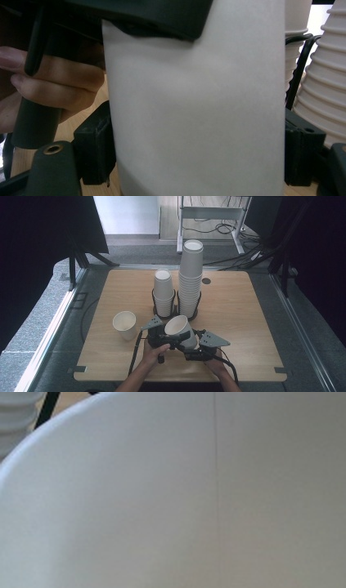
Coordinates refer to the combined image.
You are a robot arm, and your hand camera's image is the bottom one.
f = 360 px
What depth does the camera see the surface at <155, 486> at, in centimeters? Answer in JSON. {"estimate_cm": 10}
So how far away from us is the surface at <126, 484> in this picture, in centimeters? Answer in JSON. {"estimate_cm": 10}
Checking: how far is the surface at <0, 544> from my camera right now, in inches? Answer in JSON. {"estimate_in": 3}
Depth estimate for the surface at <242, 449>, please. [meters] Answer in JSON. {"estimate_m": 0.10}
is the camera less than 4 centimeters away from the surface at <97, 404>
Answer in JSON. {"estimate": false}
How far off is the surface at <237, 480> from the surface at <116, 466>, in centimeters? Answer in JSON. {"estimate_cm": 3}
